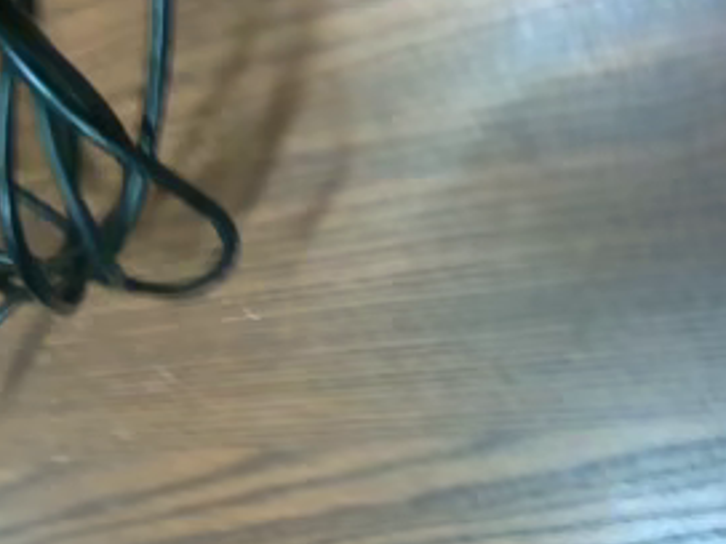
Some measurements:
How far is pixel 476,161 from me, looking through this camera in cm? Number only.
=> 23.7
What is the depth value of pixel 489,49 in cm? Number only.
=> 22.8
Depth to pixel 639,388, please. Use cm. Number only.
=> 24.0
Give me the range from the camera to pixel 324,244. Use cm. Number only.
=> 25.8
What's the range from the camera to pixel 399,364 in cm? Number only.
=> 26.1
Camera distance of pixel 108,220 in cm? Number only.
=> 27.2
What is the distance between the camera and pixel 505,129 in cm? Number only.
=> 23.2
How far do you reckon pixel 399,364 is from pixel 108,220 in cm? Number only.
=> 10.3
